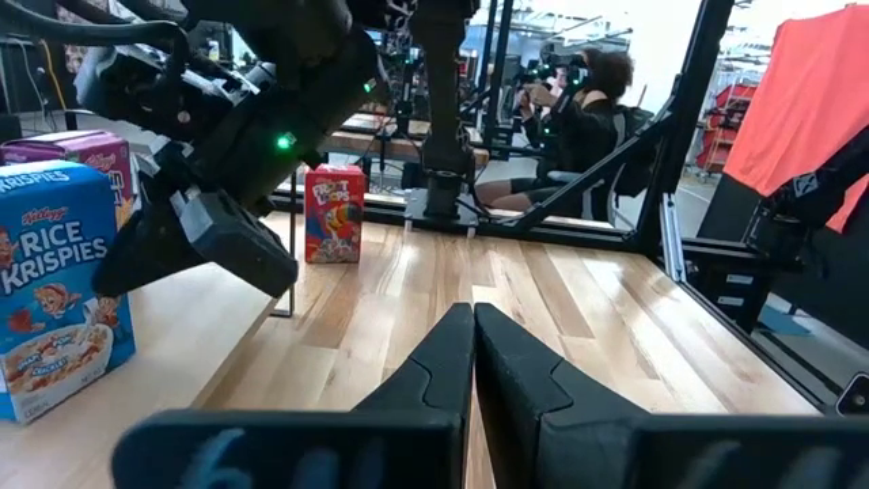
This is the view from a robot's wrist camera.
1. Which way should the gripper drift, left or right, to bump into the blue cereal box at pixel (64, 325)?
left
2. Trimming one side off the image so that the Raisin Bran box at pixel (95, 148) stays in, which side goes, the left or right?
right
